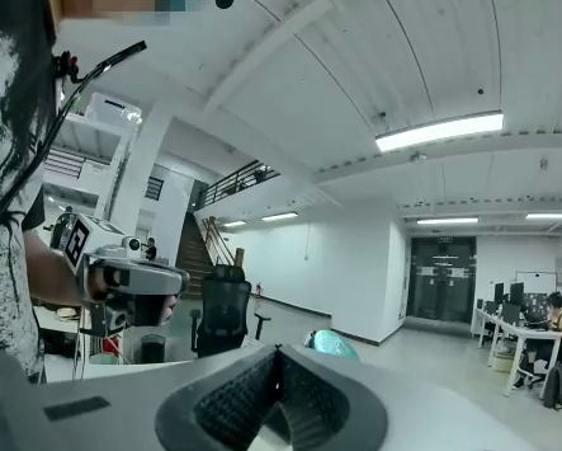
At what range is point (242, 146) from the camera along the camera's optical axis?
2.36 meters

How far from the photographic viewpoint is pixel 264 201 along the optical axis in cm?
492.4

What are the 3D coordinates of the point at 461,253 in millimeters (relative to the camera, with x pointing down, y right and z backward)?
(595, 4848, -3924)

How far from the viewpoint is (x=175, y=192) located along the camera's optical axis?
12.493ft

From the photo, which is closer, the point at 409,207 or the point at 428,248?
the point at 409,207

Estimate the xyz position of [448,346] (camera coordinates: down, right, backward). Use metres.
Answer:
(2.288, 3.372, -2.559)

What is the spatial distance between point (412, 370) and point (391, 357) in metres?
0.48

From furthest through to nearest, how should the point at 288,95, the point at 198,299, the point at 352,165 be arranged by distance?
the point at 198,299 > the point at 352,165 > the point at 288,95

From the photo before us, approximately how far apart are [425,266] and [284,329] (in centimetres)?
435.9

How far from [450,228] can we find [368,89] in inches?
175.82

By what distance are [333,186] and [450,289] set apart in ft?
14.03

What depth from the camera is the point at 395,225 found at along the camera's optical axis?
3624 mm

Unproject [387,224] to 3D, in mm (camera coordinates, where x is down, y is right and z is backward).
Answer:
(-63, 2059, -3409)

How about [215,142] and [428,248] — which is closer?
[428,248]

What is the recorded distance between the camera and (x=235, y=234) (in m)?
6.58

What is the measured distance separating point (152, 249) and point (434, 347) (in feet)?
22.12

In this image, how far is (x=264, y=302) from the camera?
4894mm

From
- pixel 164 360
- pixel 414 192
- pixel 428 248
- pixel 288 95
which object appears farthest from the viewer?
pixel 428 248

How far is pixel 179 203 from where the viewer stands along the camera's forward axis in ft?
11.82

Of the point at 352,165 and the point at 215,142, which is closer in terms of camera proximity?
the point at 352,165

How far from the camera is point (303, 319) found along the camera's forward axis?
3.80 m

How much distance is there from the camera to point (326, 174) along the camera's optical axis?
10.162ft

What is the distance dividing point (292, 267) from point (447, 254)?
4.33 meters
